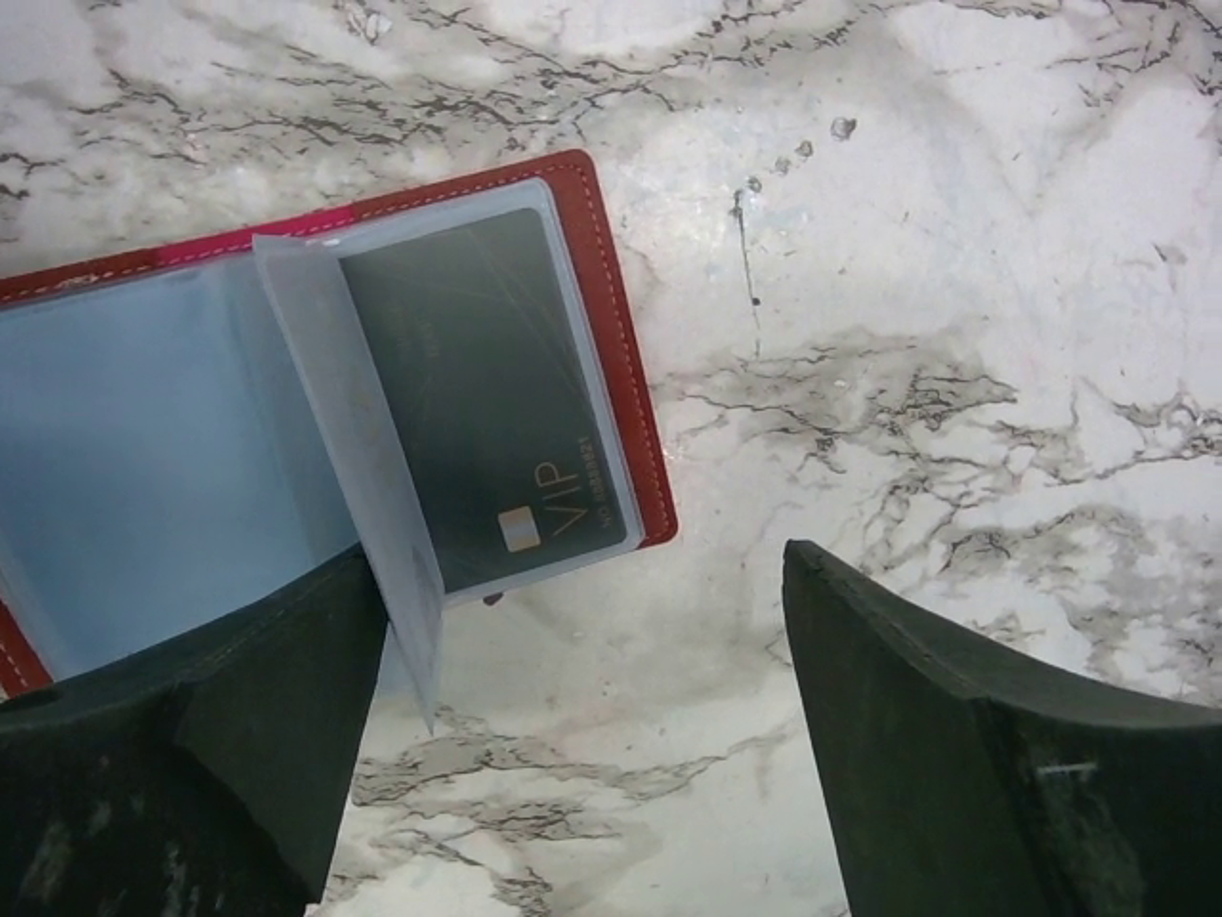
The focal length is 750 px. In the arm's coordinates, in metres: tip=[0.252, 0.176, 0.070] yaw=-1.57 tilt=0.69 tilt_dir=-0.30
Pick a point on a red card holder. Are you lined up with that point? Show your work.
Red card holder: pixel (569, 176)
Spot straight below the gripper: (555, 506)
Error right in the image ≈ 0.008 m
Error up in the image ≈ 0.080 m
Image right, in the arm's axes = (cos(yaw), sin(yaw)) = (cos(-1.57), sin(-1.57)) = (0.001, -1.000)
Image up, in the arm's axes = (-sin(yaw), cos(yaw)) = (1.000, 0.001)
Move = error right × image right + error up × image up = 0.008 × (0.001, -1.000) + 0.080 × (1.000, 0.001) = (0.080, -0.008) m
Goal = tip + move = (0.252, 0.176) + (0.080, -0.008) = (0.332, 0.168) m
Length of the move = √(0.080² + (-0.008)²) = 0.080 m
Lined up (within 0.02 m)? 0.080 ≥ 0.02, so no
